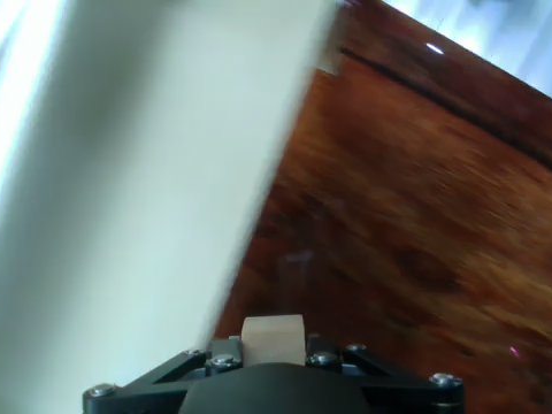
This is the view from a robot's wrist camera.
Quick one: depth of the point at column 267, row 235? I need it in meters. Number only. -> 0.563
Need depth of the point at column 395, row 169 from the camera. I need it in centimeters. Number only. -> 54.8
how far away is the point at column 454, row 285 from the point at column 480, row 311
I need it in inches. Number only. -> 1.4
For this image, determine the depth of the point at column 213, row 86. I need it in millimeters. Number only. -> 296
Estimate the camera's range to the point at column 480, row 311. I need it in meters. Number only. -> 0.544
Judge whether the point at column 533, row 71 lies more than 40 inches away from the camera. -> No.
